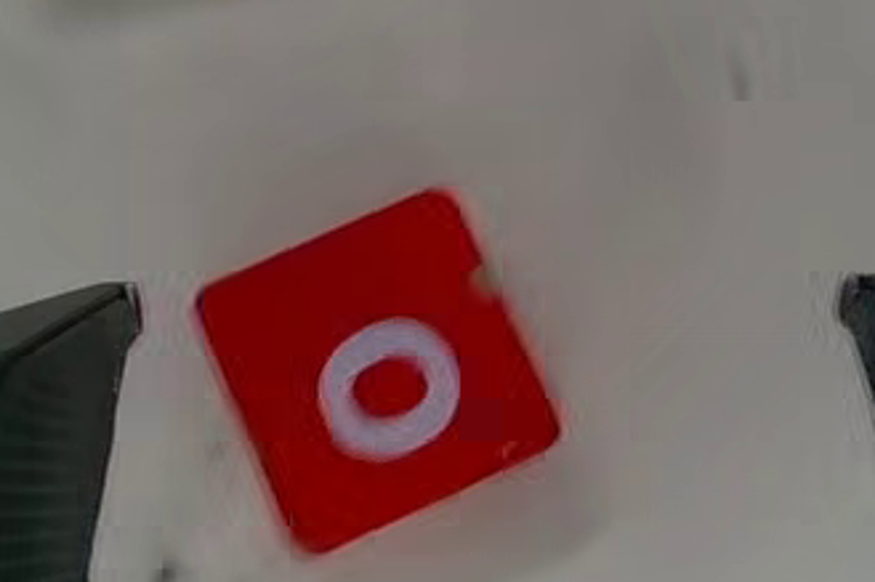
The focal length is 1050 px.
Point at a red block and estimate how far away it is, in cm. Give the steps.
Pixel: (373, 362)
Opposite edges: (319, 241), (435, 501)
Apparent size = √((435 - 319)² + (501 - 241)²) = 285 px
True size ≈ 3.3 cm
Distance from the camera = focal length · true size / apparent size = 1050 · 3.3 / 285 = 12.2 cm
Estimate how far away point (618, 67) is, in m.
0.14
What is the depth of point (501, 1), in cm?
14.1
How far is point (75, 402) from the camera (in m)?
0.09
